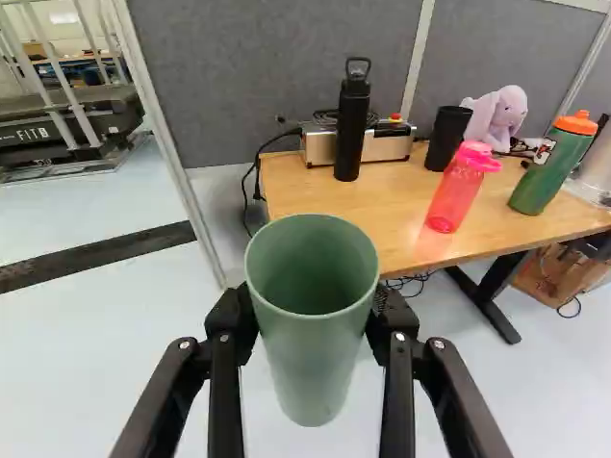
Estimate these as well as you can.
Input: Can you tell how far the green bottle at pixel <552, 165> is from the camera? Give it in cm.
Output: 45 cm
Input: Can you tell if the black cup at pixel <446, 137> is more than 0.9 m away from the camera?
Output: no
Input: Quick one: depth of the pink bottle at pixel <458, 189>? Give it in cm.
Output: 41 cm
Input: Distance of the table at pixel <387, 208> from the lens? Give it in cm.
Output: 55 cm
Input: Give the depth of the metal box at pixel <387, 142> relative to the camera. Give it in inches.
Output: 28 in
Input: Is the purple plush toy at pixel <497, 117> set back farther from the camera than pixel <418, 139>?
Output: no
